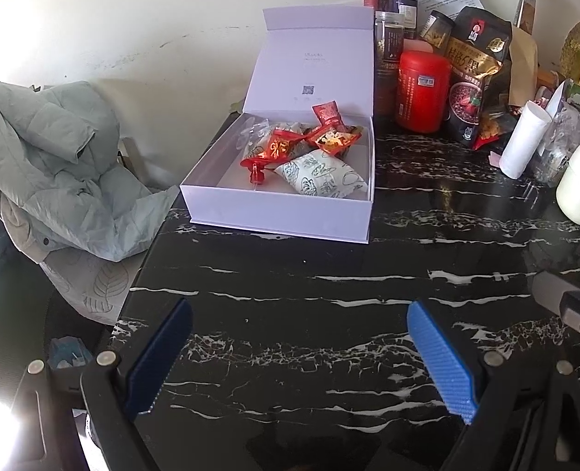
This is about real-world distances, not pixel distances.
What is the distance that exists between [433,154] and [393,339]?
0.349 meters

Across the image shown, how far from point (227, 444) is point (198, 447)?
26 millimetres

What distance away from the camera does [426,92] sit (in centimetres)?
42.1

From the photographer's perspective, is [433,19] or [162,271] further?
[433,19]

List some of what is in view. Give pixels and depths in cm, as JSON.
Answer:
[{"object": "black table", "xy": [310, 290], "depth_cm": 27.9}, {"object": "white box", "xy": [282, 216], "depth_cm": 31.2}]

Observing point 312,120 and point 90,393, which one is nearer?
point 90,393

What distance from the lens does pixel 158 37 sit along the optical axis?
1.884ft

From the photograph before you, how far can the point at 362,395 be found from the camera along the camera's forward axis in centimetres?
20.1

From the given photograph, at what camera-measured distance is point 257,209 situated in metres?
0.314

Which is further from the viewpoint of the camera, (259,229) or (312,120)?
(312,120)

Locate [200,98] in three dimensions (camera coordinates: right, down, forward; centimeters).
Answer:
(-25.8, -38.1, 70.7)

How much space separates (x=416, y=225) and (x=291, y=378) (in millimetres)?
230

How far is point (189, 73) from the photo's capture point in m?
0.652

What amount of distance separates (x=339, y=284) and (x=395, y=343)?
8.2cm

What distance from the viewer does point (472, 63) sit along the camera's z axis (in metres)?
0.367

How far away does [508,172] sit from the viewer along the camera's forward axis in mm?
376

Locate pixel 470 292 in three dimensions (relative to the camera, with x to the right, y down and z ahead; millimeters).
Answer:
(189, 63, 252)

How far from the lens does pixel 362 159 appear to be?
0.423 m
